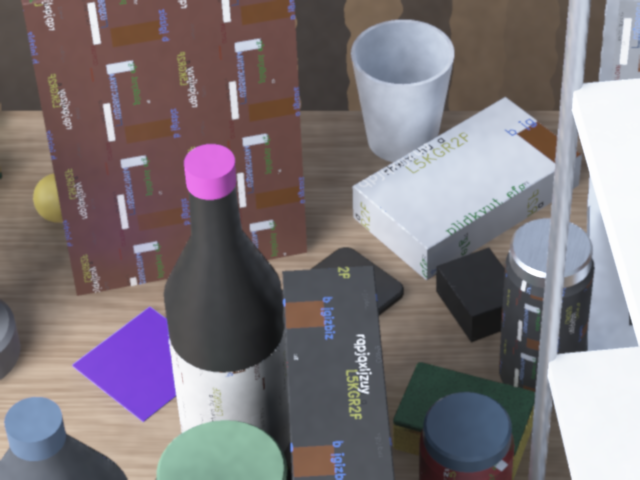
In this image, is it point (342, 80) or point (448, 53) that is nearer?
point (448, 53)

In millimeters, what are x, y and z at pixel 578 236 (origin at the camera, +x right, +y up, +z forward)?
(178, 2, 1269)

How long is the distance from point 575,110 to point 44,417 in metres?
0.32

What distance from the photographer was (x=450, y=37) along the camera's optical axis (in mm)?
1830

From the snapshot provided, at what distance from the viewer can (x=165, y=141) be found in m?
1.34

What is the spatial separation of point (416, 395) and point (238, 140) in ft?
0.75

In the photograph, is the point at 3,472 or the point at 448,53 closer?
the point at 3,472

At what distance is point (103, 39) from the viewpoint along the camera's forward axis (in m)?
1.26

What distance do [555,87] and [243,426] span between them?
80.8cm

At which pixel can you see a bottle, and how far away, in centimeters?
(226, 311), 114.8 centimeters

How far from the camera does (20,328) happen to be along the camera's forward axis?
1.41 meters

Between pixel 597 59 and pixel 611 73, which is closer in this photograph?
pixel 611 73

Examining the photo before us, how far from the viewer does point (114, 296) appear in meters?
1.43

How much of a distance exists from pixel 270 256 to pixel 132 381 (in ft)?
0.52

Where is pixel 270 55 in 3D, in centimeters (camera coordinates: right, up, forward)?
(-3.5, 13.1, 130.4)

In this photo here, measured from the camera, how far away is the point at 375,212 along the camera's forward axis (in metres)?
1.45

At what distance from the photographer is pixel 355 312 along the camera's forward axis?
112.0 cm

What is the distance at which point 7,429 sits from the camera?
3.114 ft
